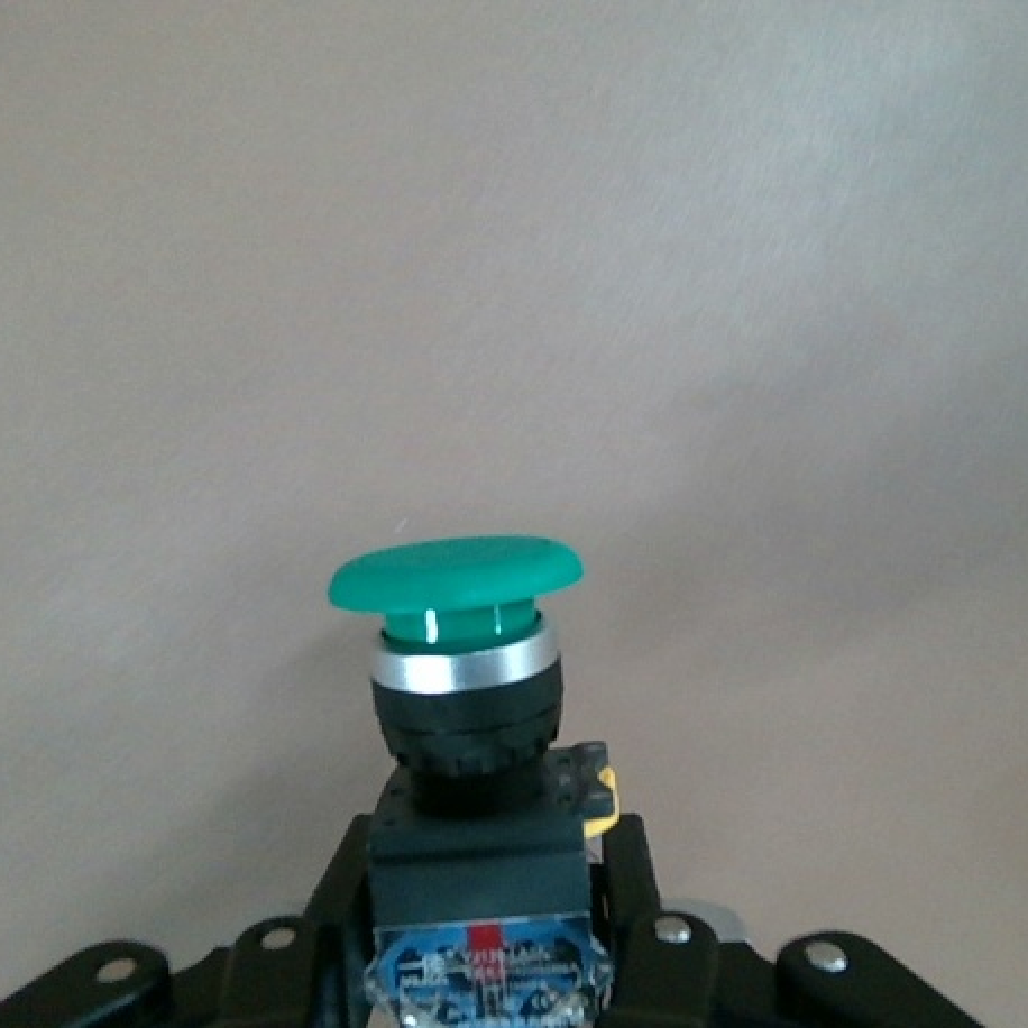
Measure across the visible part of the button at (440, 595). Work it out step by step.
Real size ≈ 3.3 cm
Edge pixels: (333, 602), (560, 588)
Size in the image = sqrt((560 - 333)^2 + (602 - 588)^2) = 227 px
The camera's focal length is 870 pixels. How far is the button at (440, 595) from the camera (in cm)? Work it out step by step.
Depth = focal length * real size / size in the image = 870 * 3.3 / 227 = 12.6 cm
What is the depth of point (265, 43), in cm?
22.5
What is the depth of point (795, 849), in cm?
25.8
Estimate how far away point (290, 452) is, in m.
0.241
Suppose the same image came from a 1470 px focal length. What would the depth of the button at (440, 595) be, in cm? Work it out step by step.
Depth = focal length * real size / size in the image = 1470 * 3.3 / 227 = 21.4 cm
